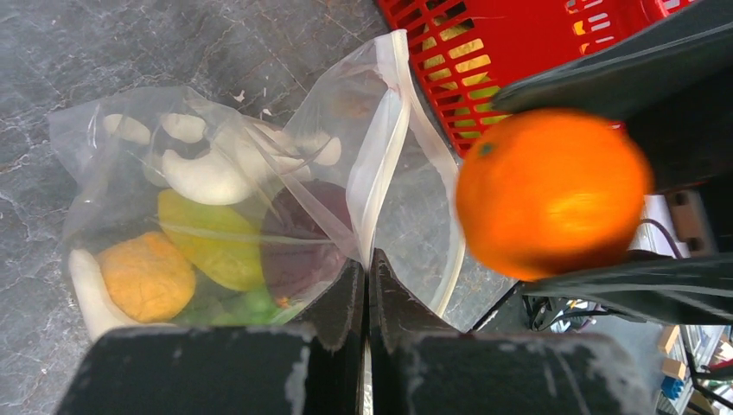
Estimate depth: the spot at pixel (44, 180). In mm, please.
It's about 248 millimeters away.
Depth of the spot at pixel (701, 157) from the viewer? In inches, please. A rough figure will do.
Looks like 6 inches.
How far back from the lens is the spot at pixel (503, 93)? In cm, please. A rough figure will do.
Estimated at 14 centimeters.
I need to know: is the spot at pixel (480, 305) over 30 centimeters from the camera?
Yes
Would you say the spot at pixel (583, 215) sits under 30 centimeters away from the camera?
Yes
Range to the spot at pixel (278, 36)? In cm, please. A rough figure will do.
The spot at pixel (278, 36) sits about 33 centimeters away.
